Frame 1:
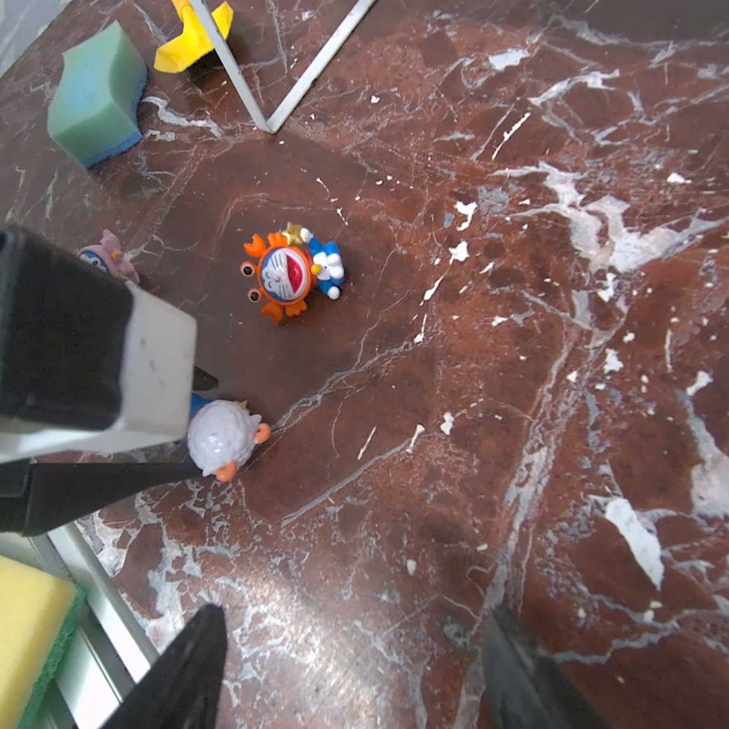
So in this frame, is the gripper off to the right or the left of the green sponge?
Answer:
right
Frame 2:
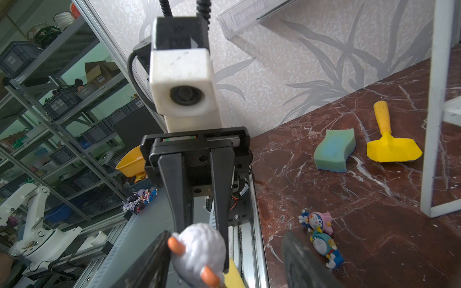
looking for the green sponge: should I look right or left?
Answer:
right
